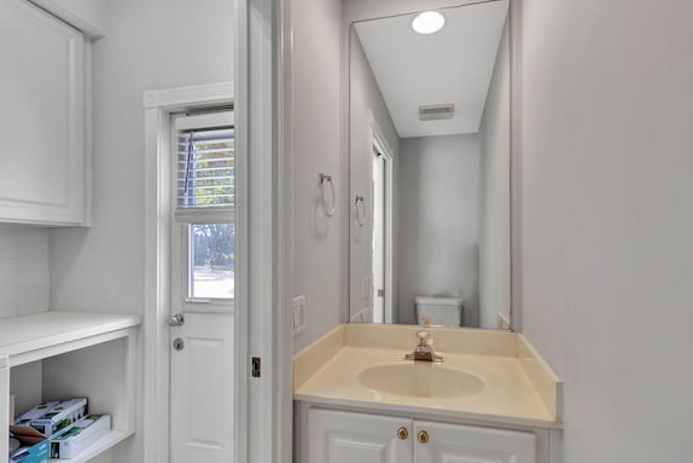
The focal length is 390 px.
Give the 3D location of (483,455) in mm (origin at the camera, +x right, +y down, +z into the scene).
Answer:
(379, 617, 1047)

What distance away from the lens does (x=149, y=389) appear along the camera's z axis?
2.04m

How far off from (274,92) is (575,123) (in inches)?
30.7

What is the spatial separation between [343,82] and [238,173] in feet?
2.70

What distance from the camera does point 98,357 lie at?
2.10 meters

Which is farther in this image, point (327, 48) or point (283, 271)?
point (327, 48)

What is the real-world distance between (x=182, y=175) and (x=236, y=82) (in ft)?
3.68

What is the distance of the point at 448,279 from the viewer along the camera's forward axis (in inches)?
66.8

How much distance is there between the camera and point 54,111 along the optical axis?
200 centimetres

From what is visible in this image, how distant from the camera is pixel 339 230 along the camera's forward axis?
5.41ft

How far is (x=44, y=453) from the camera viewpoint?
1689 millimetres

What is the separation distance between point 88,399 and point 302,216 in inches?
68.7

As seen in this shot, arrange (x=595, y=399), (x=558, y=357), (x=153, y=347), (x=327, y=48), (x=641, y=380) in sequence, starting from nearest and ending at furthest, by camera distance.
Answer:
(x=641, y=380), (x=595, y=399), (x=558, y=357), (x=327, y=48), (x=153, y=347)

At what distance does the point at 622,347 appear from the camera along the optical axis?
0.62 m

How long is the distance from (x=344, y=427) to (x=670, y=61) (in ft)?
3.71

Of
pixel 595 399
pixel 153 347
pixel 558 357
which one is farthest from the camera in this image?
pixel 153 347

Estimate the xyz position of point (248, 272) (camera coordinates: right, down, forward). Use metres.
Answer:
(-0.28, 0.12, 1.12)

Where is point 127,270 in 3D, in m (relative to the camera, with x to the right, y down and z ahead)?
(-1.17, 0.21, 2.11)

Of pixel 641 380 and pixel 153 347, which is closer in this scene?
pixel 641 380

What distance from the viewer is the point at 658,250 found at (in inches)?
20.2

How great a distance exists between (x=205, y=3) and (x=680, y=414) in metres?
2.39

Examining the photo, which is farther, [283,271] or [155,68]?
[155,68]

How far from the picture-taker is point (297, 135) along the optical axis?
1247mm
